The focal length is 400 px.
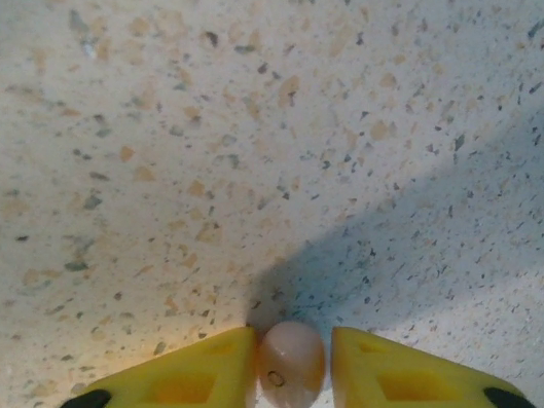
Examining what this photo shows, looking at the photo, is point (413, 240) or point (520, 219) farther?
point (520, 219)

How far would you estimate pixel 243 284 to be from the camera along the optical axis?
8.5 cm

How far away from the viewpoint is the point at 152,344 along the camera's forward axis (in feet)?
0.267

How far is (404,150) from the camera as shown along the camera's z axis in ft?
0.294

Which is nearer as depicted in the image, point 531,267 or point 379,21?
point 379,21

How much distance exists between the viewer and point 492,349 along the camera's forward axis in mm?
166

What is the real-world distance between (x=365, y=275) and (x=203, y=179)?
5.4 cm

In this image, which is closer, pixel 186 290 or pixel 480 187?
pixel 186 290

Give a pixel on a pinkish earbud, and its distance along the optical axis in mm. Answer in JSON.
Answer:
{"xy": [291, 367], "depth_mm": 86}

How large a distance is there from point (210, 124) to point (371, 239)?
52mm

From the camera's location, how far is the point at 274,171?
0.250 ft

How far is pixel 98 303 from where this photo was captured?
0.235 ft

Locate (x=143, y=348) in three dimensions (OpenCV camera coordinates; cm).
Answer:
(-2.5, 2.9, 8.1)

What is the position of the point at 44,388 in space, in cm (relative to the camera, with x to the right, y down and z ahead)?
(-4.1, 3.4, 7.4)

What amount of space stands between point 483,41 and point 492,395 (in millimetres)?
72

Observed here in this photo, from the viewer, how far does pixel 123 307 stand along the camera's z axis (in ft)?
0.245

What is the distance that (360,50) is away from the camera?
0.240 ft
